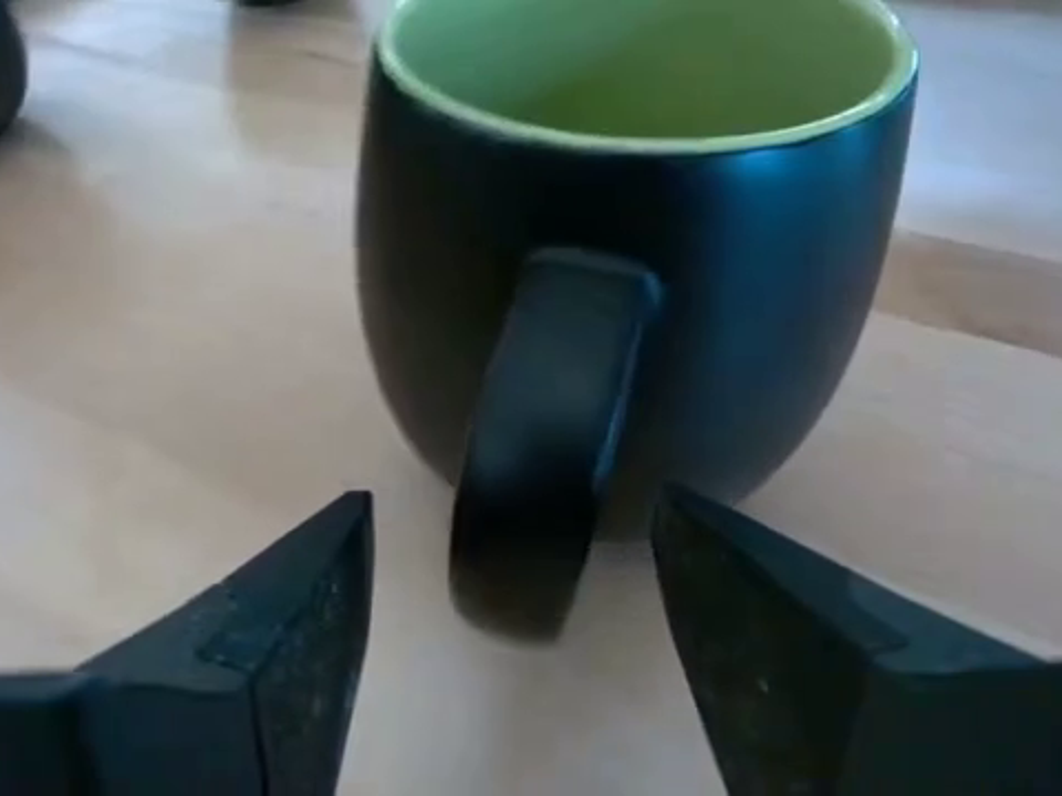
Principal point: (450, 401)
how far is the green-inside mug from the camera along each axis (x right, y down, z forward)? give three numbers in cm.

[2.4, -3.2, 9.3]

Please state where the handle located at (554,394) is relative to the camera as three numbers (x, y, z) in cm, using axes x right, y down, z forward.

[1.3, 0.0, 9.1]

